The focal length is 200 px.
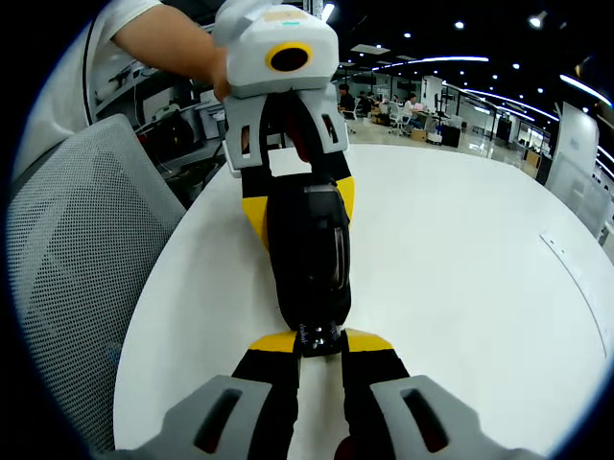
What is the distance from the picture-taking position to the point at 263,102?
0.13m

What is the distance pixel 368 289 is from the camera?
157 millimetres

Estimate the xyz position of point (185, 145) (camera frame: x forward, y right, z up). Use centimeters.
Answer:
(98.4, -80.2, 55.3)

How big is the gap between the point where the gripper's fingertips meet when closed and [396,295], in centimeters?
6.7

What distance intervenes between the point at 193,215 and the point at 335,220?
0.804 ft

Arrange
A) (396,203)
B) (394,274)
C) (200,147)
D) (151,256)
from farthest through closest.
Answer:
(200,147)
(396,203)
(151,256)
(394,274)

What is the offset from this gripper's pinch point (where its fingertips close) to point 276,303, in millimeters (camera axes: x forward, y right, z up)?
(24, -34, 8)

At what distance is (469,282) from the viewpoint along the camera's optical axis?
0.495ft

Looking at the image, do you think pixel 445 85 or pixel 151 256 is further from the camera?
pixel 445 85

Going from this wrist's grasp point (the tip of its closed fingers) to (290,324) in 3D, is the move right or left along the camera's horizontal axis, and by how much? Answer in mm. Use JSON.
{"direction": "left", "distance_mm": 19}

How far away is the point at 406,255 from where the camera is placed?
186 mm

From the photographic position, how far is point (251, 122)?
0.13 metres

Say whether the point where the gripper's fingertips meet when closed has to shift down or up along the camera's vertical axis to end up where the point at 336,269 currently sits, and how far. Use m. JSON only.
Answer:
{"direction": "up", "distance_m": 0.044}

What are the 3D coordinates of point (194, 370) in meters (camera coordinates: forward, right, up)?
(0.100, -0.085, -0.095)

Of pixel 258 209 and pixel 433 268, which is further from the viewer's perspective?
pixel 433 268

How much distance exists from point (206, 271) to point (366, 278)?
5.86 inches

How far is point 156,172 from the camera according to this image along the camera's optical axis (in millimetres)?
227

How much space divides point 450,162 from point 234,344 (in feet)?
1.95

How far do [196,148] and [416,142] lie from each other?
4085 mm

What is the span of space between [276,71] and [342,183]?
3.87 inches

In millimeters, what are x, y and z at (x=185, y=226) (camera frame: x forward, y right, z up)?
(236, -176, 11)

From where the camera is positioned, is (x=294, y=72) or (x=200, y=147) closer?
(x=294, y=72)

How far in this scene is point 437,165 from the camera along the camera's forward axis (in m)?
0.41

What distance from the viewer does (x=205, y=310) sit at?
0.462ft

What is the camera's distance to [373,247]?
0.643 feet

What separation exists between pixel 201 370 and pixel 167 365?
1.29 inches

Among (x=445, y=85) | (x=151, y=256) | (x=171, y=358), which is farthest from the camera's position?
(x=445, y=85)
